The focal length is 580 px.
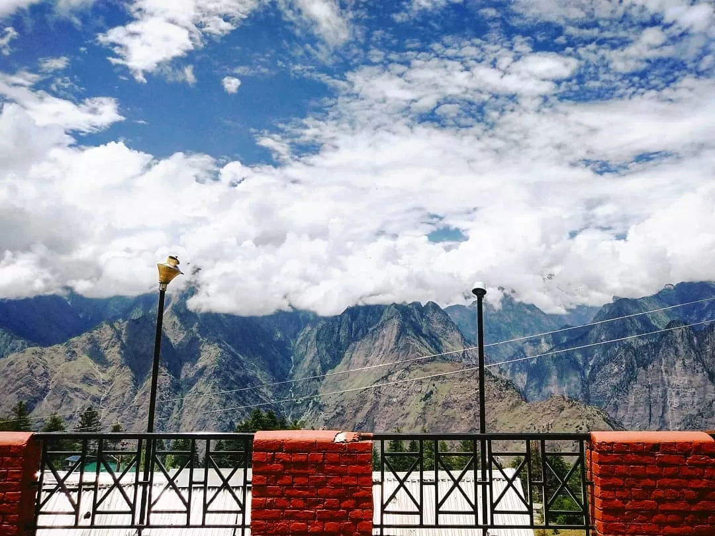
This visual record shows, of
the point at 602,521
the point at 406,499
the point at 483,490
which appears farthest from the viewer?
the point at 406,499

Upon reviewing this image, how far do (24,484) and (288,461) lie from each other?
2.79 meters

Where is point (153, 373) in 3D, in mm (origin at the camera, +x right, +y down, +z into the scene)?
(-3652, 1888, 10289)

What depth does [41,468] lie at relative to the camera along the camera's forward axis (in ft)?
20.7

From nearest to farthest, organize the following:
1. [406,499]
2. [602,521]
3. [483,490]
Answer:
1. [602,521]
2. [483,490]
3. [406,499]

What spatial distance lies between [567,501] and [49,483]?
60.5 meters

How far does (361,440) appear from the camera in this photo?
232 inches

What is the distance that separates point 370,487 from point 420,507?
2.02 ft

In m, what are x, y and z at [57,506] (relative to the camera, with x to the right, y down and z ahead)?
(-14.30, 11.39, 27.47)

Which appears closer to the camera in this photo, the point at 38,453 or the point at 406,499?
the point at 38,453

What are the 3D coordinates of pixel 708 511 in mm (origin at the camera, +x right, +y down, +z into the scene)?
(3505, 2433, 5754)

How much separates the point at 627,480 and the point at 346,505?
285 centimetres

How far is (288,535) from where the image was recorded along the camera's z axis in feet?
19.1

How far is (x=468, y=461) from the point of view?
655 cm

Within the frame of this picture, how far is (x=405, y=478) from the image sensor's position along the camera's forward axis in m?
5.80

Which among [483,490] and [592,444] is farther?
[483,490]

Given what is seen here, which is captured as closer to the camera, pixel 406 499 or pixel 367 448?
pixel 367 448

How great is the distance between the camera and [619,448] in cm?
581

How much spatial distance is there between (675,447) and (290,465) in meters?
3.88

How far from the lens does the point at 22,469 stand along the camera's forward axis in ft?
19.5

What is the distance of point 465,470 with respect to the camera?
5957 mm

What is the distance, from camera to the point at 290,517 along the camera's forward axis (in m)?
5.84

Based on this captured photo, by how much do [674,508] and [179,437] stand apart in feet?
17.1
